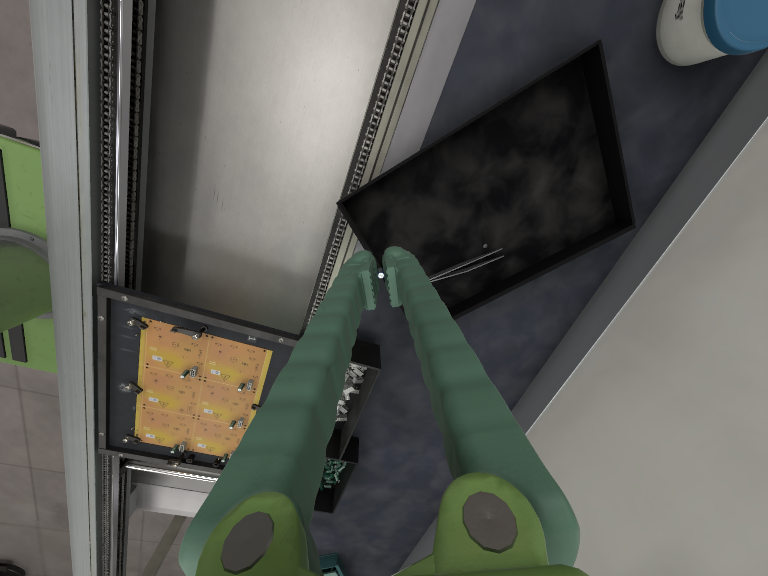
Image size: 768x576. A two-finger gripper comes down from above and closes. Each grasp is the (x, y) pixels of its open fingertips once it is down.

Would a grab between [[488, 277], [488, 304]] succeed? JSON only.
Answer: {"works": true}

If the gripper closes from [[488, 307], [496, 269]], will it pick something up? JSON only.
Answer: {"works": true}

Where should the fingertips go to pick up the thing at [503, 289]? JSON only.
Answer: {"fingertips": [[552, 238], [584, 262]]}

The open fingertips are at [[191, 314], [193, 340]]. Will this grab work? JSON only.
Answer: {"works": true}

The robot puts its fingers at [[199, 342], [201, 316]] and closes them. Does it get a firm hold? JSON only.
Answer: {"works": true}

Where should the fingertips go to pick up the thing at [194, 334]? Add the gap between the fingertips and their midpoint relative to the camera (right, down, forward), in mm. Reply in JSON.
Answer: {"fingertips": [[167, 323], [216, 334]], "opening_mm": 61, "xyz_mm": [-250, 53, 354]}

